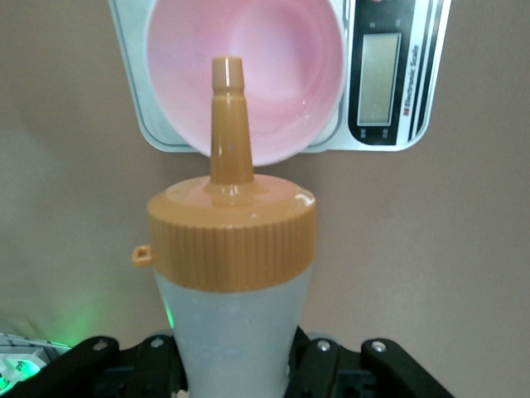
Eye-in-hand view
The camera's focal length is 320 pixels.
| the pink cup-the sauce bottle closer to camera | the sauce bottle |
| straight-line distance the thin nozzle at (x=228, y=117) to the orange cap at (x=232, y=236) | 3.5 centimetres |
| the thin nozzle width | 1.1 centimetres |
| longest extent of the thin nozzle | 3.6 centimetres |
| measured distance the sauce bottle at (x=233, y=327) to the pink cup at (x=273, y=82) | 15.1 centimetres |
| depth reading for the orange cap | 7.8 centimetres |
